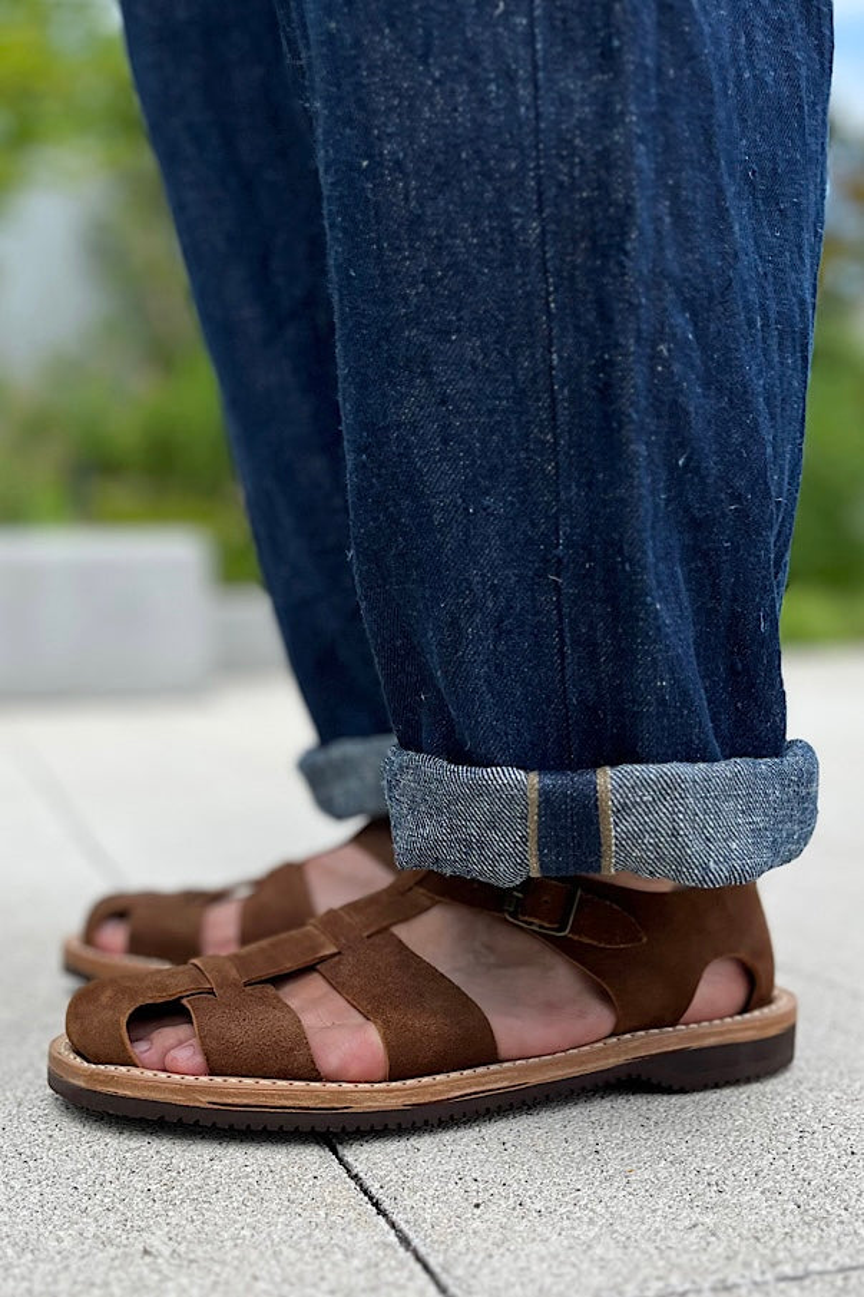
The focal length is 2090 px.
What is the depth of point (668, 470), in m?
0.769
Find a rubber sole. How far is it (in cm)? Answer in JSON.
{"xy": [439, 1092], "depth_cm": 81.1}
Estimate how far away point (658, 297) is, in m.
0.753
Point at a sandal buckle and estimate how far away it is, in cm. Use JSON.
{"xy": [533, 919], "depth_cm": 82.8}
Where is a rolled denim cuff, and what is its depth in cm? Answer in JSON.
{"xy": [603, 817], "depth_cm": 76.6}
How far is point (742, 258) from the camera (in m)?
0.775
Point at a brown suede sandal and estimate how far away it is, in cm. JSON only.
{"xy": [433, 1015], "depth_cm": 81.5}
